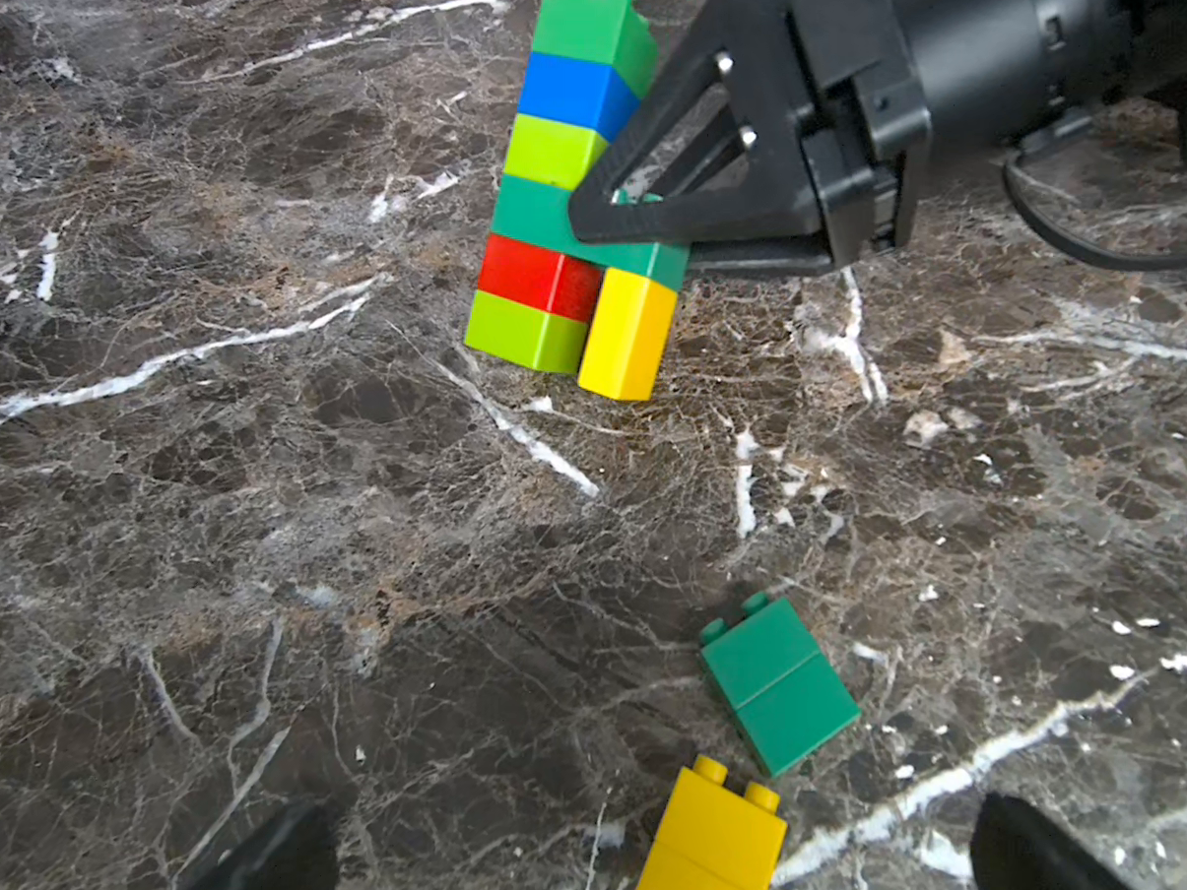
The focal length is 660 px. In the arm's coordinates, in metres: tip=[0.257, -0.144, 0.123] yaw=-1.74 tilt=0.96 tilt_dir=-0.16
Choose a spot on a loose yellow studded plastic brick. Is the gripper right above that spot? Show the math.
Loose yellow studded plastic brick: at (706, 872)
Going straight down, the gripper lands at: (647, 827)
Gap right in the image ≈ 0.016 m
Gap up in the image ≈ -0.010 m
Image right, in the arm's axes = (cos(yaw), sin(yaw)) = (cos(-1.74), sin(-1.74)) = (-0.168, -0.986)
Image up, in the arm's axes = (-sin(yaw), cos(yaw)) = (0.986, -0.168)
Move = gap right · image right + gap up · image up = 0.016 · (-0.168, -0.986) + (-0.010) · (0.986, -0.168) = (-0.013, -0.014) m
Goal = tip + move = (0.257, -0.144) + (-0.013, -0.014) = (0.244, -0.158) m
Length of the move = √((-0.013)² + (-0.014)²) = 0.019 m
Lined up (within 0.02 m)? 0.019 < 0.02, so yes
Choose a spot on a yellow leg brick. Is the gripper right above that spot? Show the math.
Yellow leg brick: at (627, 335)
Going straight down, the gripper lands at: (647, 827)
Gap right in the image ≈ -0.006 m
Gap up in the image ≈ 0.141 m
Image right, in the arm's axes = (cos(yaw), sin(yaw)) = (cos(-1.74), sin(-1.74)) = (-0.168, -0.986)
Image up, in the arm's axes = (-sin(yaw), cos(yaw)) = (0.986, -0.168)
Move = gap right · image right + gap up · image up = -0.006 · (-0.168, -0.986) + 0.141 · (0.986, -0.168) = (0.140, -0.018) m
Goal = tip + move = (0.257, -0.144) + (0.140, -0.018) = (0.397, -0.162) m
Length of the move = √(0.140² + (-0.018)²) = 0.141 m
Lined up (within 0.02 m)? 0.141 ≥ 0.02, so no
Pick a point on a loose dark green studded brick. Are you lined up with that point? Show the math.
Loose dark green studded brick: at (776, 682)
Going straight down, the gripper lands at: (647, 827)
Gap right in the image ≈ 0.039 m
Gap up in the image ≈ 0.035 m
Image right, in the arm's axes = (cos(yaw), sin(yaw)) = (cos(-1.74), sin(-1.74)) = (-0.168, -0.986)
Image up, in the arm's axes = (-sin(yaw), cos(yaw)) = (0.986, -0.168)
Move = gap right · image right + gap up · image up = 0.039 · (-0.168, -0.986) + 0.035 · (0.986, -0.168) = (0.028, -0.044) m
Goal = tip + move = (0.257, -0.144) + (0.028, -0.044) = (0.285, -0.188) m
Length of the move = √(0.028² + (-0.044)²) = 0.052 m
Lined up (within 0.02 m)? 0.052 ≥ 0.02, so no
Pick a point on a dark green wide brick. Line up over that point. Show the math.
Dark green wide brick: at (533, 211)
Going straight down, the gripper lands at: (647, 827)
Gap right in the image ≈ -0.038 m
Gap up in the image ≈ 0.176 m
Image right, in the arm's axes = (cos(yaw), sin(yaw)) = (cos(-1.74), sin(-1.74)) = (-0.168, -0.986)
Image up, in the arm's axes = (-sin(yaw), cos(yaw)) = (0.986, -0.168)
Move = gap right · image right + gap up · image up = -0.038 · (-0.168, -0.986) + 0.176 · (0.986, -0.168) = (0.180, 0.008) m
Goal = tip + move = (0.257, -0.144) + (0.180, 0.008) = (0.437, -0.136) m
Length of the move = √(0.180² + 0.008²) = 0.180 m
Lined up already (within 0.02 m)? 0.180 ≥ 0.02, so no
